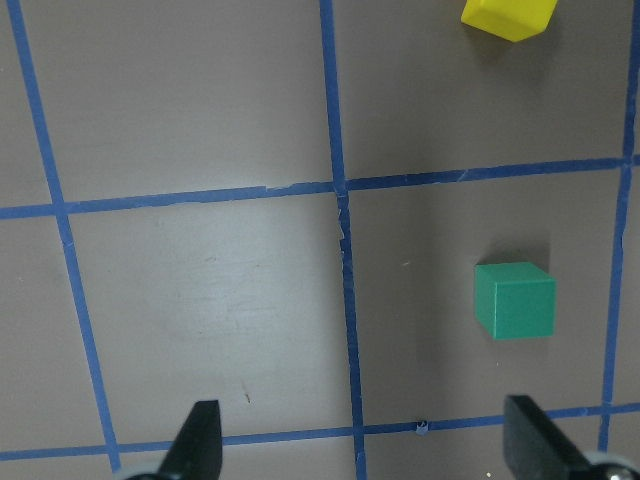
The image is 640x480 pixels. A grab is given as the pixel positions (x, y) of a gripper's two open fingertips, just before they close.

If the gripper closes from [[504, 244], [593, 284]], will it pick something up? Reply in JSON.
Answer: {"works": false, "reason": "slips"}

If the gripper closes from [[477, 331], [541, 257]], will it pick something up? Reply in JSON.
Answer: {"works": true}

